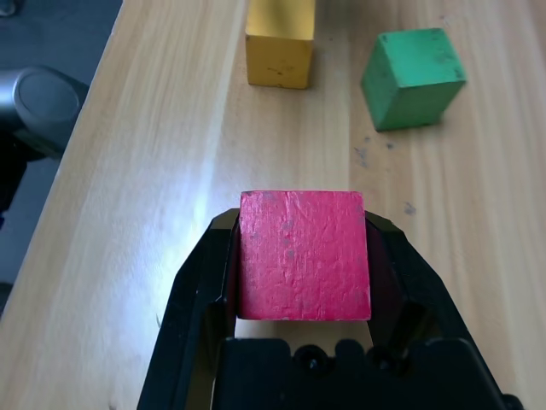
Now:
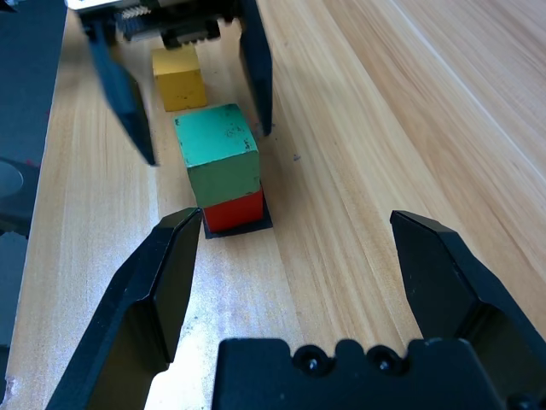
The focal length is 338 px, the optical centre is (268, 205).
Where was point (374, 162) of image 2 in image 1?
[526, 254]
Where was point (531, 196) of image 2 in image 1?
out of view
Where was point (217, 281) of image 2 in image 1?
hidden
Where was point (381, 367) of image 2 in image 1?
on the gripper
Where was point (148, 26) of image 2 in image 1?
out of view
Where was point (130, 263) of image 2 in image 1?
on the gripper
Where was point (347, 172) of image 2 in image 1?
[479, 258]
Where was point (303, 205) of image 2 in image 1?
hidden
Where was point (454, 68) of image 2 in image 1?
out of view
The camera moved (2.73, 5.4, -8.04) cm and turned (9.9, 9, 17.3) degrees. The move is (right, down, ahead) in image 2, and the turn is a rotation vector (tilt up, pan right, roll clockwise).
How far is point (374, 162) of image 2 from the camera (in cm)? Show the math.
Same point in image 1: (526, 254)
Lens distortion: small
Without the rotation = (526, 254) rotated by (-9.9, -9, -17.3) degrees = (466, 240)
Parallax in x = 466 - 374 = 92 px
Pixels from centre = 466 - 268 = 198 px
Depth = (focal length * move right - pixels from centre * move ahead) / parallax = (338 * 2.73 - 198 * (-8.04)) / 92 = (922.74 - (-1591.92)) / 92 = 2514.66 / 92 = 27.3 cm
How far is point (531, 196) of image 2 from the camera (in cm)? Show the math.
Same point in image 1: out of view, so can't triangulate
Estimated depth: about 25.0 cm
